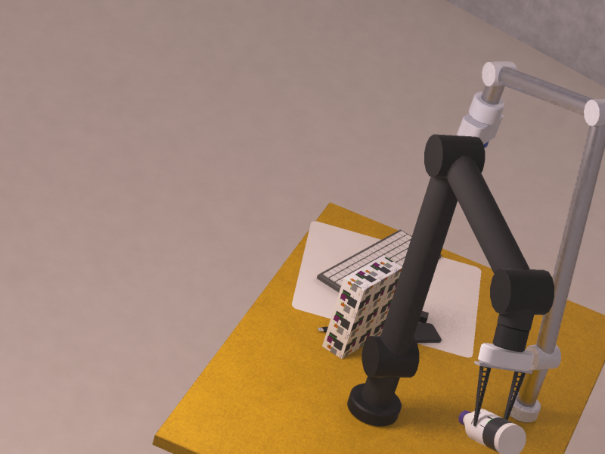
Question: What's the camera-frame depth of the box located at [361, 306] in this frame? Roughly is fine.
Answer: The z-distance from the camera to the box located at [361, 306] is 5.1 m.

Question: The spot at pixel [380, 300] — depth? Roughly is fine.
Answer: In camera coordinates, the spot at pixel [380, 300] has a depth of 5.2 m.

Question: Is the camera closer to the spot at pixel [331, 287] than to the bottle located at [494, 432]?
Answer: no

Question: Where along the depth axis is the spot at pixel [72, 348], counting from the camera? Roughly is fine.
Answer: The camera's distance to the spot at pixel [72, 348] comes out to 6.4 m.

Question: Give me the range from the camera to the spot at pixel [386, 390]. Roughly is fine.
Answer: Seen from the camera, the spot at pixel [386, 390] lies at a depth of 4.9 m.

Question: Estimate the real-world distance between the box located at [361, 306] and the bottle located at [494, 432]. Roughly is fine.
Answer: The bottle located at [494, 432] lies at a distance from the box located at [361, 306] of about 0.7 m.

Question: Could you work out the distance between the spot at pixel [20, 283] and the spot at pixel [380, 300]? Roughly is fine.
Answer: The distance of the spot at pixel [20, 283] from the spot at pixel [380, 300] is about 1.8 m.

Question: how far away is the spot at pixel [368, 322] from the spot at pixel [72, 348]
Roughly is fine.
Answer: Measured point to point, the spot at pixel [72, 348] and the spot at pixel [368, 322] are 1.5 m apart.

